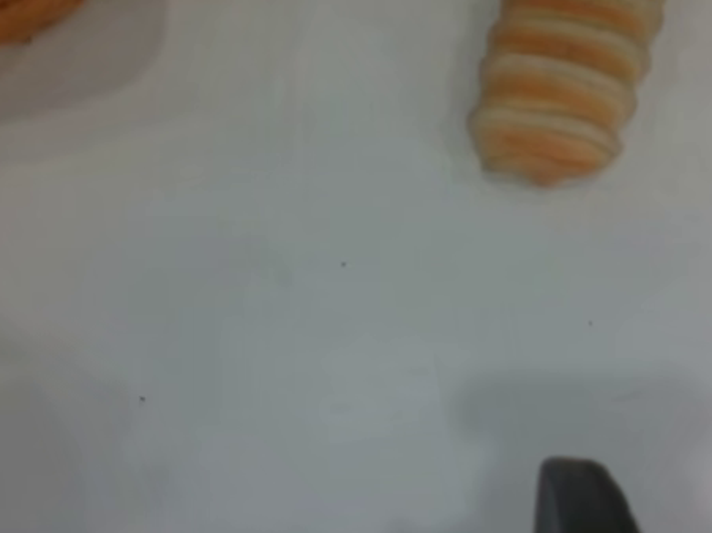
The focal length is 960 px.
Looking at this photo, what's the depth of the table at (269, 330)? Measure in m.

0.413

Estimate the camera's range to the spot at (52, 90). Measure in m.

0.434

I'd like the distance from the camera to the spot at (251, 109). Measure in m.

0.427

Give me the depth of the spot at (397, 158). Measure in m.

0.420

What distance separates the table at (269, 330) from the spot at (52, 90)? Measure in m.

0.148

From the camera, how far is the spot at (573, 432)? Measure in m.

0.400

